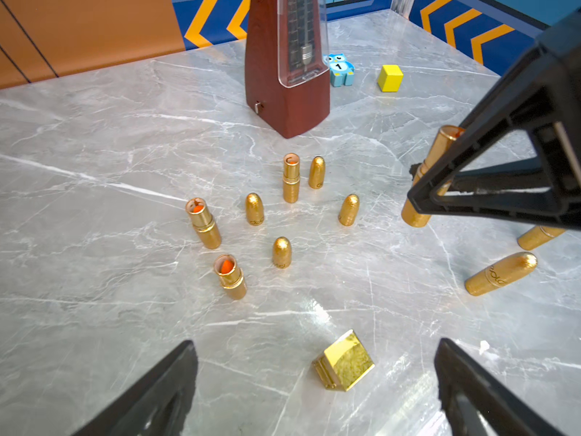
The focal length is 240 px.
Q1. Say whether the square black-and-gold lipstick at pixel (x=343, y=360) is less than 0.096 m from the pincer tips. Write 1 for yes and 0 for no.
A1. 1

